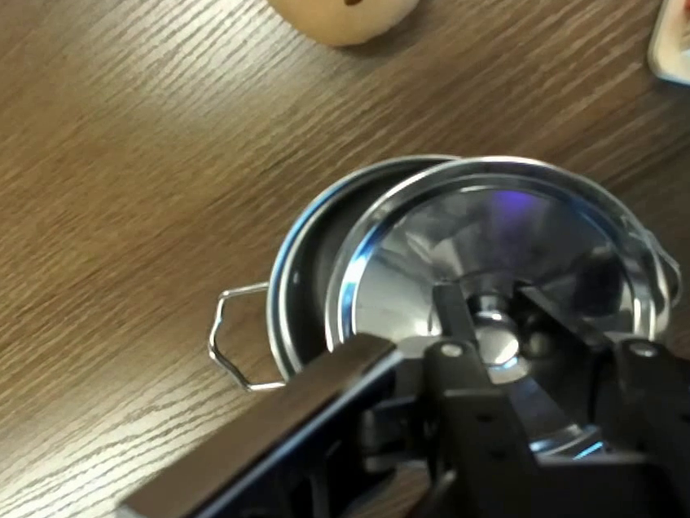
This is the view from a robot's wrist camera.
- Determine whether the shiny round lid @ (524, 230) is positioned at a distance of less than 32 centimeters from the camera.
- yes
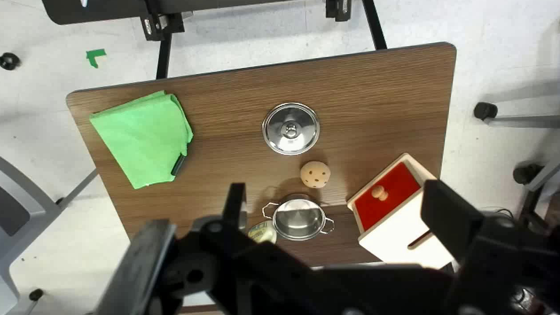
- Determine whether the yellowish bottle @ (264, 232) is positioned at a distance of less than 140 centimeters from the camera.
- yes
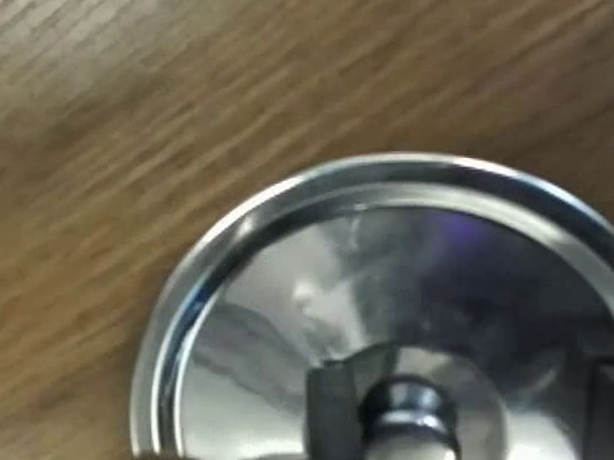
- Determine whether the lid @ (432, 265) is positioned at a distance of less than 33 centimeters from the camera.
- yes
